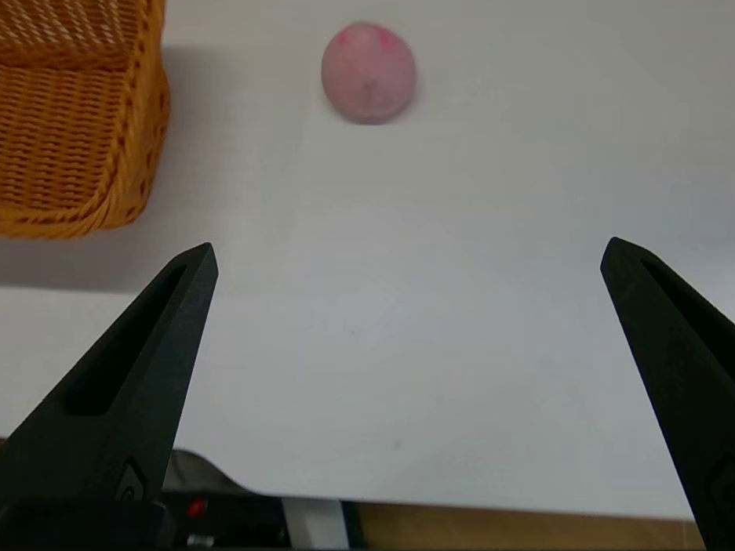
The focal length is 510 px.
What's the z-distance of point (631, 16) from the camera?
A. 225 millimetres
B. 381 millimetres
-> B.
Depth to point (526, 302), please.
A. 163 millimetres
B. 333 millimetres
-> B.
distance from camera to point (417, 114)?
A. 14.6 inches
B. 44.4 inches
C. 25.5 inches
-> A.
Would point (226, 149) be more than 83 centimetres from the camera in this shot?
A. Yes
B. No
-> B.
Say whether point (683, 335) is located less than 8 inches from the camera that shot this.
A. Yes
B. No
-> A.
